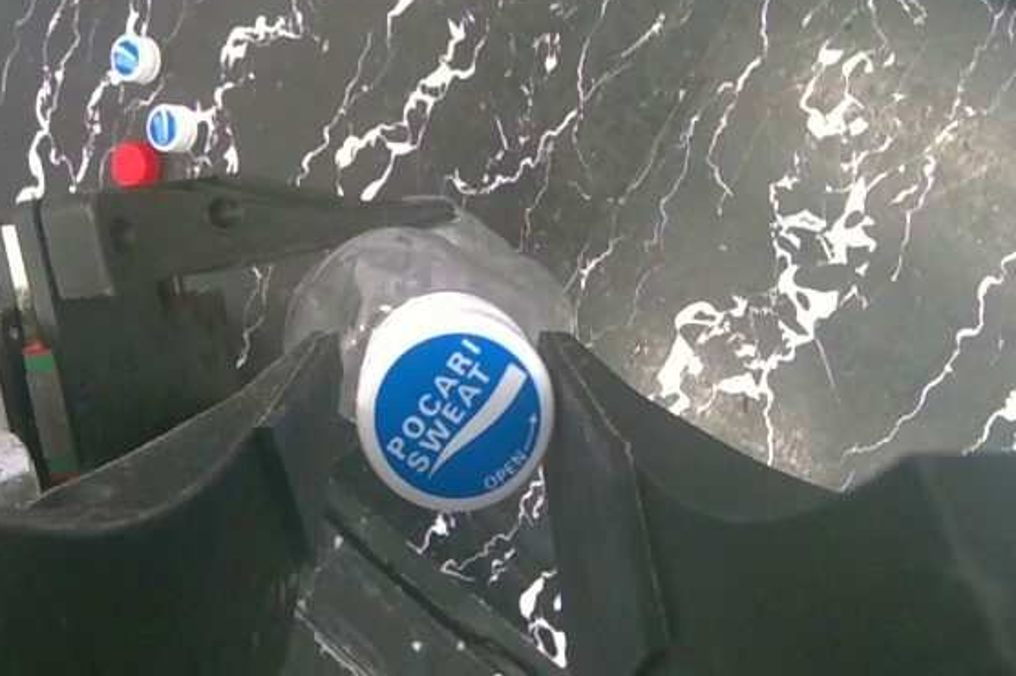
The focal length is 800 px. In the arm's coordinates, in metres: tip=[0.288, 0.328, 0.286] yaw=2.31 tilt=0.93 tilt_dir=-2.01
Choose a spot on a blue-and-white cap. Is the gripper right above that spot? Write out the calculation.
Blue-and-white cap: pixel (454, 401)
Spot straight below the gripper: (685, 266)
Gap right in the picture ≈ 0.018 m (measured parallel to the ground, though from here the point appears left of the landing spot)
Gap up in the picture ≈ -0.003 m
Picture right, in the arm's axes = (cos(yaw), sin(yaw)) = (cos(2.31), sin(2.31)) = (-0.674, 0.739)
Picture up, in the arm's axes = (-sin(yaw), cos(yaw)) = (-0.739, -0.674)
Move = gap right · picture right + gap up · picture up = 0.018 · (-0.674, 0.739) + (-0.003) · (-0.739, -0.674) = (-0.010, 0.015) m
New position = tip + move = (0.288, 0.328) + (-0.010, 0.015) = (0.278, 0.343) m
Length of the move = √((-0.010)² + 0.015²) = 0.018 m
Lined up (within 0.02 m)? 0.018 < 0.02, so yes
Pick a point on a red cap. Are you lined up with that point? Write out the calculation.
Red cap: pixel (136, 163)
Spot straight below the gripper: (685, 266)
Gap right in the picture ≈ -0.350 m
Gap up in the picture ≈ 0.061 m
Picture right, in the arm's axes = (cos(yaw), sin(yaw)) = (cos(2.31), sin(2.31)) = (-0.674, 0.739)
Picture up, in the arm's axes = (-sin(yaw), cos(yaw)) = (-0.739, -0.674)
Move = gap right · picture right + gap up · picture up = -0.350 · (-0.674, 0.739) + 0.061 · (-0.739, -0.674) = (0.191, -0.300) m
New position = tip + move = (0.288, 0.328) + (0.191, -0.300) = (0.479, 0.028) m
Length of the move = √(0.191² + (-0.300)²) = 0.356 m
Lined up (within 0.02 m)? 0.356 ≥ 0.02, so no
